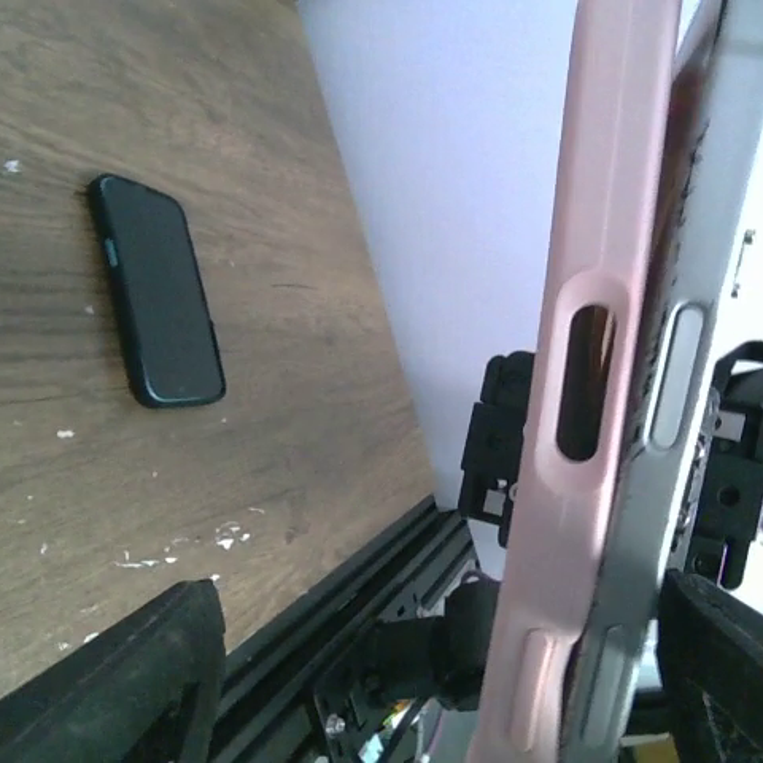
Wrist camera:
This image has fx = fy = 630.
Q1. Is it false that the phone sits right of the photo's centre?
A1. yes

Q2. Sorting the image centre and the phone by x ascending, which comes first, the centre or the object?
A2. the object

